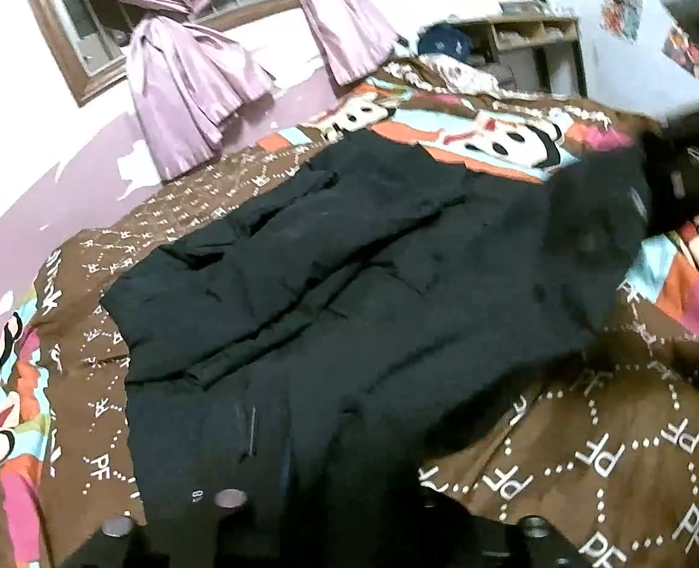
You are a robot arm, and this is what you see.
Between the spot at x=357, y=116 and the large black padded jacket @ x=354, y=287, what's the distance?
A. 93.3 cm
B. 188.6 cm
A
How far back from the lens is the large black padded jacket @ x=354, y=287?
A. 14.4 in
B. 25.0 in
A
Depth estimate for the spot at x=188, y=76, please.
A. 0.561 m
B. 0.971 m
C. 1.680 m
B
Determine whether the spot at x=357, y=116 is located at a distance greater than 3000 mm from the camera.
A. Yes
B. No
B
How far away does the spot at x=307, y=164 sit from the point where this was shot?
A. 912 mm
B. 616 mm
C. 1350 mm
B
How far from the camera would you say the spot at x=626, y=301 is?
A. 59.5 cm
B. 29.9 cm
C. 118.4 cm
B
